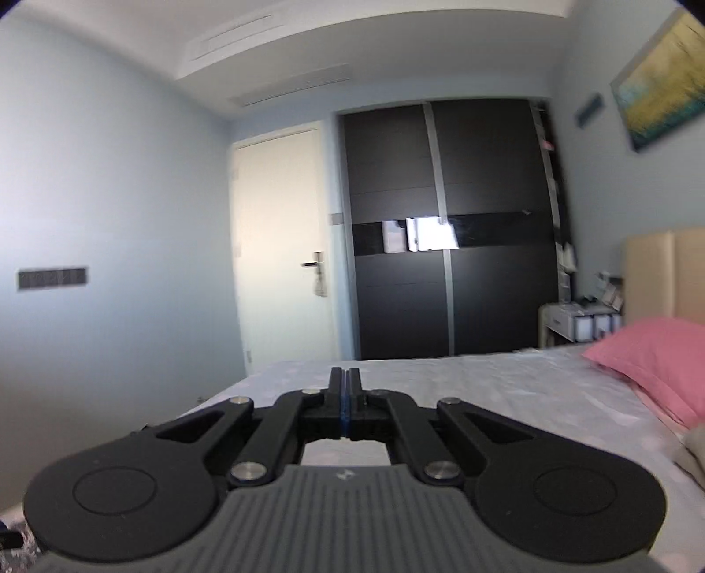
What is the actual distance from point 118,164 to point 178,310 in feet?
3.345

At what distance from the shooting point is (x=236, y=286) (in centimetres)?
262.7

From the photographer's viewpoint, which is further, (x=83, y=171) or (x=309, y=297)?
(x=309, y=297)

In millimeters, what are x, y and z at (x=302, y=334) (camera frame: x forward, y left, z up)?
(2694, 388, -341)

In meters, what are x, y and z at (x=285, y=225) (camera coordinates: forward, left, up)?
(2.630, 0.519, 0.554)

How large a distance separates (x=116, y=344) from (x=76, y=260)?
0.509 m

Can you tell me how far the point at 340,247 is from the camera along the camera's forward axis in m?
2.538

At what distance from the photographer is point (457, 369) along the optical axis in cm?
111.1

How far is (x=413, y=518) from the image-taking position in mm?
43

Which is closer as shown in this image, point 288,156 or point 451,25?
point 451,25

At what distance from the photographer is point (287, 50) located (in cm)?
184.2

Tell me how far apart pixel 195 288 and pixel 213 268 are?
0.253 m

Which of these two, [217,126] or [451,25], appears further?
[217,126]

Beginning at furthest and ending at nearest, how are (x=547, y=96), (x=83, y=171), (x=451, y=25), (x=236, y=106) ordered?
(x=236, y=106) > (x=547, y=96) > (x=451, y=25) > (x=83, y=171)

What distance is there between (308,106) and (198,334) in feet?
6.664

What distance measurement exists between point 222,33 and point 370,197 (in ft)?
5.906

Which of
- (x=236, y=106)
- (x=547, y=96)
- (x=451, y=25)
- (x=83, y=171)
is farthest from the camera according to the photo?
(x=236, y=106)

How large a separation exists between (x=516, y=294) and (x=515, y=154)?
3.546 ft

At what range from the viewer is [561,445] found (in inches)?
2.19

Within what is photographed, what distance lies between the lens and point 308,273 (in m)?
2.625

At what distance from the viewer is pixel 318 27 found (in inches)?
65.15

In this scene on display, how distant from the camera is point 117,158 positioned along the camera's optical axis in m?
1.404

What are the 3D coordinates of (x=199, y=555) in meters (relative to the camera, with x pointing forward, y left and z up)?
(0.032, 0.022, -0.038)
